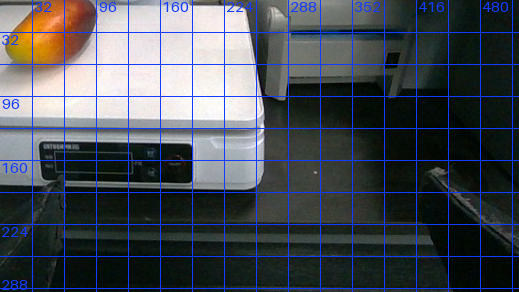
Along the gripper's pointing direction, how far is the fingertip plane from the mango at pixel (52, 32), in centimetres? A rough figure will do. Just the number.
31

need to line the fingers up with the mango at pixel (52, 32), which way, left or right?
left

